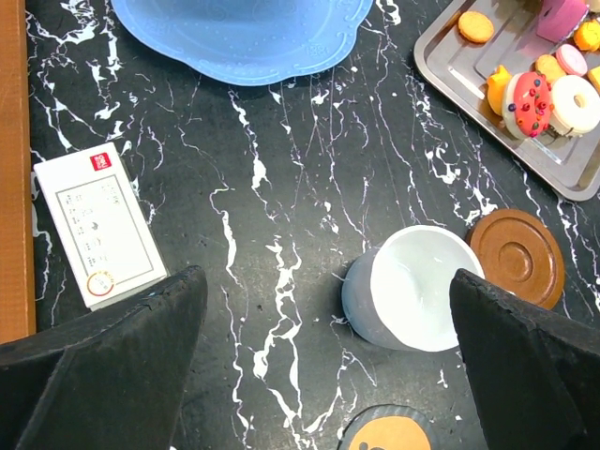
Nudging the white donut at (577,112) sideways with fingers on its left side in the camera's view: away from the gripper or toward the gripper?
away from the gripper
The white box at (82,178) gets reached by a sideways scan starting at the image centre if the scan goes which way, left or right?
left
